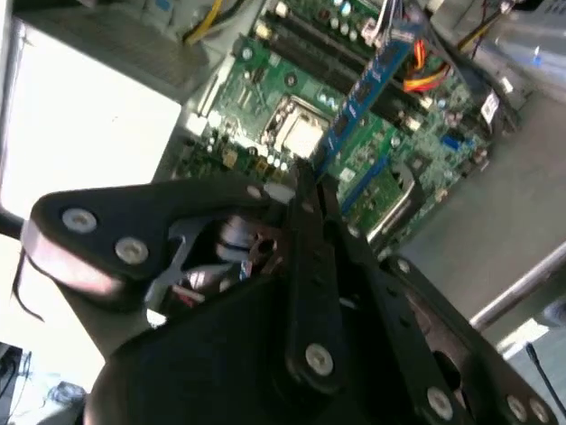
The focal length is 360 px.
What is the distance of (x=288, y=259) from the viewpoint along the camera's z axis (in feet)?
0.299

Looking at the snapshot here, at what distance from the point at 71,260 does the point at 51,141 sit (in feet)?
0.523

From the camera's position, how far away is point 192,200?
0.316 ft

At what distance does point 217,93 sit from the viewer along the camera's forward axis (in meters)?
0.319

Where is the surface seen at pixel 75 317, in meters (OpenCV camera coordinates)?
(-0.038, 0.019, 0.066)

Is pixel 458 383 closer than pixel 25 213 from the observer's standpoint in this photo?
Yes

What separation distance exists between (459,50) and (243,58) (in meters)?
0.166

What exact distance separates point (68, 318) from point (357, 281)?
70 mm

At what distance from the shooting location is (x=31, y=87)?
17.7 cm

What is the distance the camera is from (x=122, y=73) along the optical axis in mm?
174

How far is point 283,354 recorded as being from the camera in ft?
0.205

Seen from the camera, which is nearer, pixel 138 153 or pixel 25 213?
pixel 138 153

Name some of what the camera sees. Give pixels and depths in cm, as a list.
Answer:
- motherboard (267, 105): 32.1 cm
- ram (366, 91): 14.8 cm

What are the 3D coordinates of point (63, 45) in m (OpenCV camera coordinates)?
(-0.104, -0.079, 0.167)

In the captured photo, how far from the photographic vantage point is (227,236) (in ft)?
0.358

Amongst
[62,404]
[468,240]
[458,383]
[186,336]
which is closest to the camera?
[186,336]

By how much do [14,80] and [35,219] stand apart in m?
0.152

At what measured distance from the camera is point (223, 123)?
331mm
